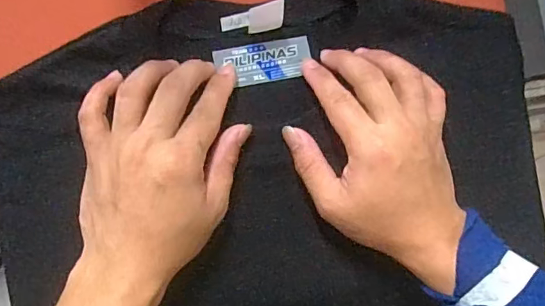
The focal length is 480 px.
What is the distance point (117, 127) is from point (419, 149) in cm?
19.5

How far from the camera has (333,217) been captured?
1.060 ft

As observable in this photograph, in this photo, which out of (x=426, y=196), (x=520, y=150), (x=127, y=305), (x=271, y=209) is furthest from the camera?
(x=271, y=209)

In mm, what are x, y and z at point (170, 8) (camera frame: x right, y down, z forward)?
(-71, -101, 336)

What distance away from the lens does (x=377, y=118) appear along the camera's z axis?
1.049ft

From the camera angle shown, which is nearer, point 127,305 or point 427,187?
point 127,305

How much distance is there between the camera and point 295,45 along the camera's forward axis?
0.35 meters

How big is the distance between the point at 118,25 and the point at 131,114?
7.1 centimetres

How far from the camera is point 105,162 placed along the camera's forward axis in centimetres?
30.6

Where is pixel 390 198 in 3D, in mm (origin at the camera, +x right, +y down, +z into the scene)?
(75, 29, 306)

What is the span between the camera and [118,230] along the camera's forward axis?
294 mm

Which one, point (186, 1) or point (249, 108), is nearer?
point (186, 1)

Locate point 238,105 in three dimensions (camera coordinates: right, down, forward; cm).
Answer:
(-2.8, -4.0, 40.7)

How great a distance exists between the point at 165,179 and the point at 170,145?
0.02 m

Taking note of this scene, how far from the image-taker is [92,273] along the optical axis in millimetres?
290

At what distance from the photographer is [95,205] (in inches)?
12.14

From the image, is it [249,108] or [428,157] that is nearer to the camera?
[428,157]

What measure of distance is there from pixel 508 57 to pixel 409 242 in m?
0.18

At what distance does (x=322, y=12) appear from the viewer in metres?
0.36

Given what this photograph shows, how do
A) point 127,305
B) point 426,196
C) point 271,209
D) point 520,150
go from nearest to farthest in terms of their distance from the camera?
1. point 127,305
2. point 426,196
3. point 520,150
4. point 271,209

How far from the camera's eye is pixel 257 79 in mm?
348

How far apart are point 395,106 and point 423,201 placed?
0.07m

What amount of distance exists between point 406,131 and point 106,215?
19.8cm
